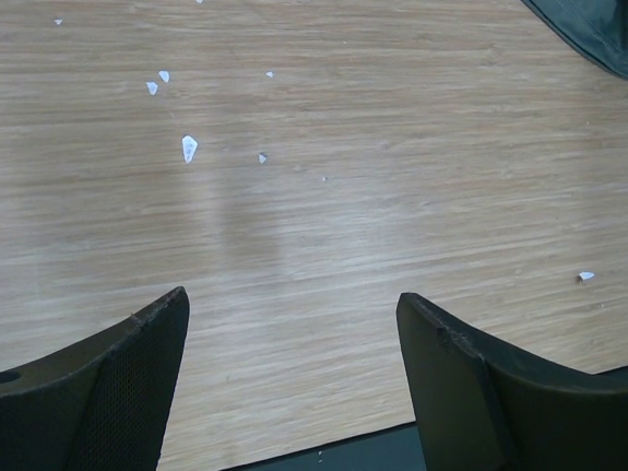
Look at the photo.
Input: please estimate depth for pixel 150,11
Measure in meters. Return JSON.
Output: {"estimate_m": 0.256}
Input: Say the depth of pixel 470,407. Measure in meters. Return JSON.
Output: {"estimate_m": 0.089}
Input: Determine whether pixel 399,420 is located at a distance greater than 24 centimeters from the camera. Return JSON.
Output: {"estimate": true}
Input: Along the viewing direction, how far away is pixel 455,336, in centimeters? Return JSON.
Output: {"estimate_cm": 10.2}
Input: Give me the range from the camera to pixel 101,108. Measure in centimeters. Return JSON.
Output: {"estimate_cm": 25.2}
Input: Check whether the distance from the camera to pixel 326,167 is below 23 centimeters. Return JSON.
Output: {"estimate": false}
